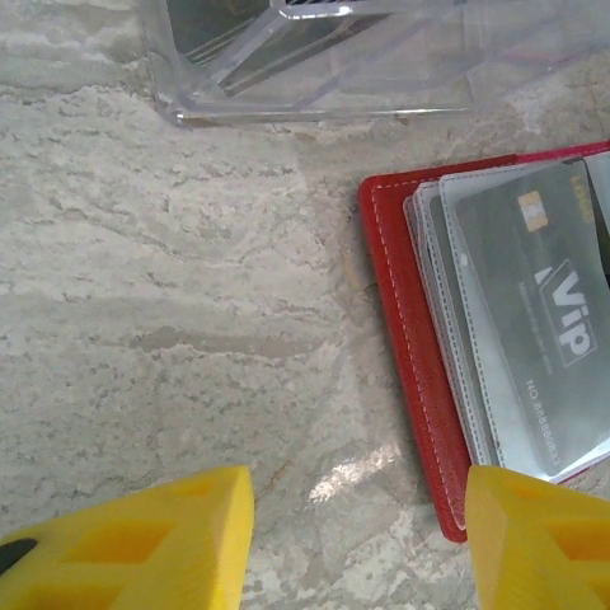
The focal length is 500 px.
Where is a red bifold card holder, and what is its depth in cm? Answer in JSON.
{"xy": [493, 263], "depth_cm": 14.2}
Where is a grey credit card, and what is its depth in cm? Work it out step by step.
Location: (528, 229)
Edges: (517, 178), (593, 446)
Span in the image = sqrt((593 - 517)^2 + (446 - 178)^2) = 279 px
True span: about 8.6 cm
Distance from the camera = focal length * true span / span in the image = 500 * 8.6 / 279 = 15.4 cm
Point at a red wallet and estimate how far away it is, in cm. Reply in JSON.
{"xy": [431, 407], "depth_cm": 13.9}
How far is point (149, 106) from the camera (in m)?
0.120
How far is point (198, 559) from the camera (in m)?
0.065
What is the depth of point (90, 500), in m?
0.113
